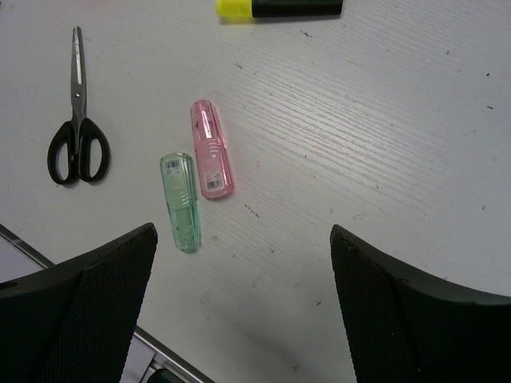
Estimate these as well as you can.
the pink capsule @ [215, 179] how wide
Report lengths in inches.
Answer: 1.0 in
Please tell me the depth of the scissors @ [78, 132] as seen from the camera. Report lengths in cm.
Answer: 29.5 cm
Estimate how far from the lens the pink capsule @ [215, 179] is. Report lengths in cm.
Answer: 25.6 cm
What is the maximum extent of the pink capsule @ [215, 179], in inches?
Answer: 3.4 in
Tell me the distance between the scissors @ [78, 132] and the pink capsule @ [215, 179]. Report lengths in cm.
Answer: 14.9 cm
